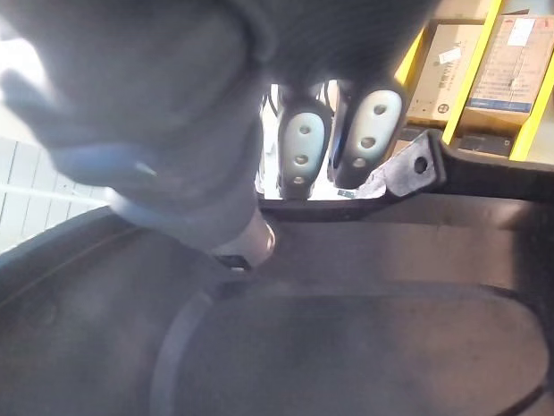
Does point (163, 128) lie farther from the camera than point (356, 376)?
=> No.
What's the depth of the housing @ (352, 348) in this frame?
=> 82 millimeters.
Guess how far point (188, 336) is from the lens.
=> 76 millimeters.
How far is the housing @ (352, 348) located from point (356, 376)?
=> 8 millimeters.
Please give distance of point (163, 128) from point (158, 318).
=> 60 millimeters.
What's the camera depth reading for point (457, 401)?
=> 94 millimeters.
As seen in the photo, which lies farther from the camera: point (511, 359) or point (50, 403)?
=> Point (511, 359).
Please estimate how far point (188, 336) lies from point (457, 401).
=> 96 millimeters.
